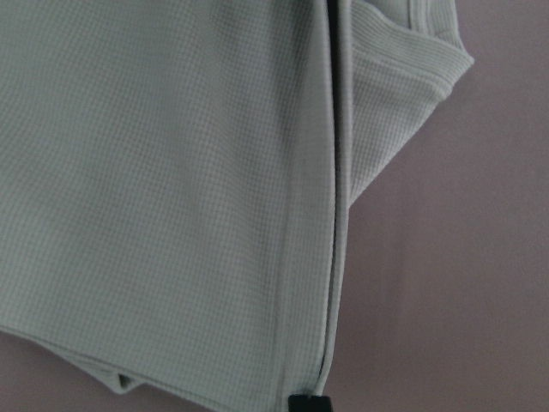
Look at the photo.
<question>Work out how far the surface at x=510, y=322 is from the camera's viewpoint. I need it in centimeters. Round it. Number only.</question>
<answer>20</answer>
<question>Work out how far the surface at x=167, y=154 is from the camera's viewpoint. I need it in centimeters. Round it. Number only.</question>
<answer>18</answer>
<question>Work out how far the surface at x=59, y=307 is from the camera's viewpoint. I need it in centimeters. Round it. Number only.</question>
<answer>17</answer>
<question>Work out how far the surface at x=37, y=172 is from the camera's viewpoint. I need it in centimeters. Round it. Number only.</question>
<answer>17</answer>
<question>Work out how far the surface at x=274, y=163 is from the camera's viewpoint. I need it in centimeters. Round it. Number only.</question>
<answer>18</answer>
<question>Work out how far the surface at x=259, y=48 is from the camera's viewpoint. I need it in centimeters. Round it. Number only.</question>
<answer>18</answer>
